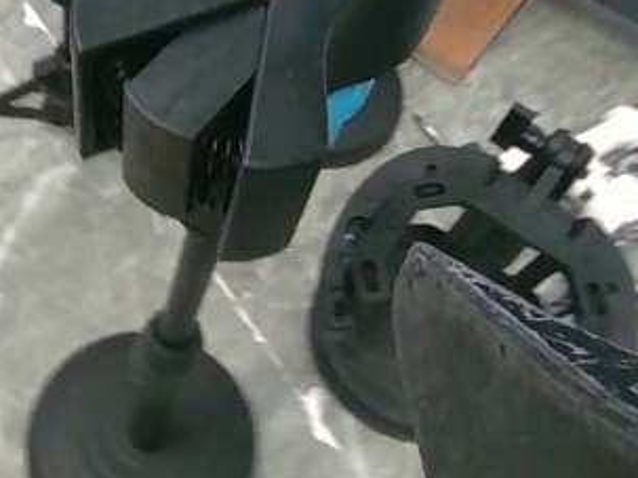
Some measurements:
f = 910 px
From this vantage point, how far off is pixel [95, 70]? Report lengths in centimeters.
16.5 cm
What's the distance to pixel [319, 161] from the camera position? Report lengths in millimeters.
152 mm
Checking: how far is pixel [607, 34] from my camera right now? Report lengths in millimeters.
650 mm
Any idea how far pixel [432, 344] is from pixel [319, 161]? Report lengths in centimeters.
3.6 cm
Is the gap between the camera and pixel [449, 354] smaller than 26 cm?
yep
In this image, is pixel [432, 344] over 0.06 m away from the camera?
yep
